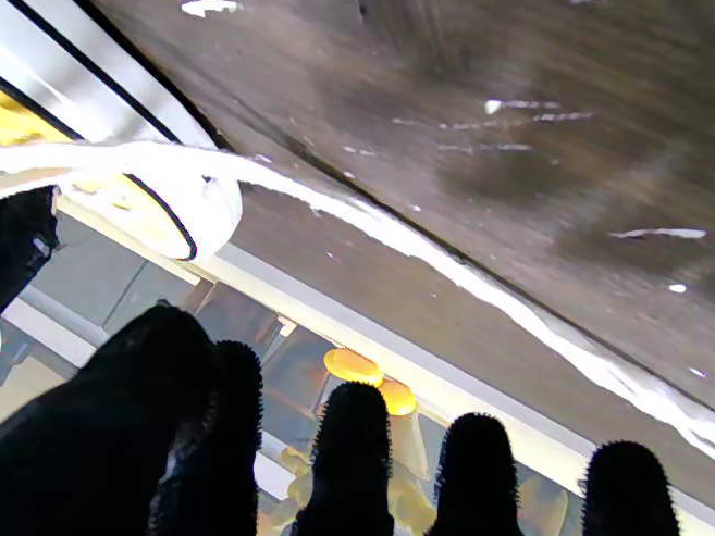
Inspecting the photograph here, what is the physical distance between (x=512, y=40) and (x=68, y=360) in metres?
0.57

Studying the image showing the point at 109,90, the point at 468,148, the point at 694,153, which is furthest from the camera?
the point at 109,90

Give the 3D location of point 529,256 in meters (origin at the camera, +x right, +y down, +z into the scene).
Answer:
(0.048, -0.003, 0.170)

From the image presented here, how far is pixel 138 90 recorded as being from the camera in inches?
7.26

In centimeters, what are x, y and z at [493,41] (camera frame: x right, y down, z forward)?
(2.0, -3.3, 9.1)

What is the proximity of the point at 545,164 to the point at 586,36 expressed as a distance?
3.8 cm

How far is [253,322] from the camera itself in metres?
0.54

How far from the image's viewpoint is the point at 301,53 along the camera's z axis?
0.418 feet

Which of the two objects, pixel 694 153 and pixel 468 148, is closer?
pixel 694 153

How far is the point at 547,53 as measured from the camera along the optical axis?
3.46 inches

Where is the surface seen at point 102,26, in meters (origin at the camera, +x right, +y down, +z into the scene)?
(-0.072, -0.068, 0.171)

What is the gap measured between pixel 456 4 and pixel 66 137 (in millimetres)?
142

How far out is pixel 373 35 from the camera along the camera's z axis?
0.11 m

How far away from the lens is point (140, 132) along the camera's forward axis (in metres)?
0.19

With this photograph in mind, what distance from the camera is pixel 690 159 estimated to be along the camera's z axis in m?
0.09

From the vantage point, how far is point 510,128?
0.365 feet

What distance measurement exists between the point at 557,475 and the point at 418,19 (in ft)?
1.45

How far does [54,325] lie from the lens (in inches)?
22.59

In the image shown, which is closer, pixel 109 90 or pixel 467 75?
pixel 467 75

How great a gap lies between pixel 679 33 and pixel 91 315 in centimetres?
58.7

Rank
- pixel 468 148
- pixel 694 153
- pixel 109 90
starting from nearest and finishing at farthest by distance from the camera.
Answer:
pixel 694 153
pixel 468 148
pixel 109 90

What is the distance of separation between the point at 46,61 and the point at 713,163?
160 millimetres
